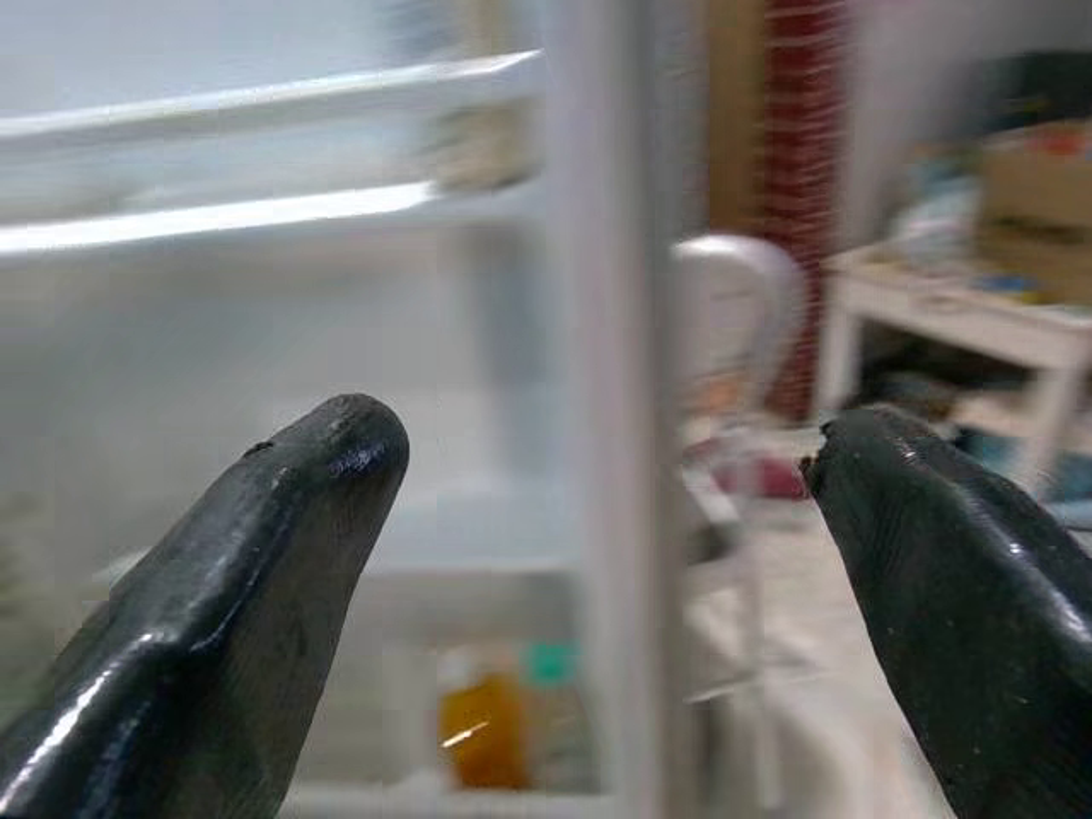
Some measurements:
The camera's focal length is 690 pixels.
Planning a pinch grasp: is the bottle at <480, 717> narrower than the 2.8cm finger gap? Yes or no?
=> no
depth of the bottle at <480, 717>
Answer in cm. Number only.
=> 47
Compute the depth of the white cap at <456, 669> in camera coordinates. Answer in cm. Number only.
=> 47
